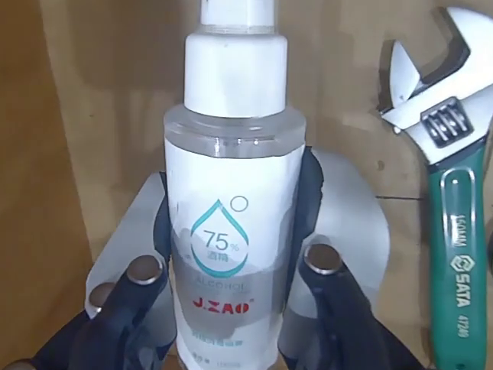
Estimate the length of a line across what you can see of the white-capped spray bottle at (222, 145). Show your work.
Actual size ≈ 3.8 cm
Opposite edges: (165, 145), (303, 145)
Size in the image = 303 - 165 = 138 px
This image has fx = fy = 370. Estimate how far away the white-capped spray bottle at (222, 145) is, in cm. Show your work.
Distance = focal length × actual size / size in the image = 370 × 3.8 / 138 = 10.2 cm
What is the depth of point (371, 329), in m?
0.074
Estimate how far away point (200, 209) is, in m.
0.101
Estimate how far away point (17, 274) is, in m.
0.154
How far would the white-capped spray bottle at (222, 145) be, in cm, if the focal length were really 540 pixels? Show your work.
Distance = focal length × actual size / size in the image = 540 × 3.8 / 138 = 14.9 cm
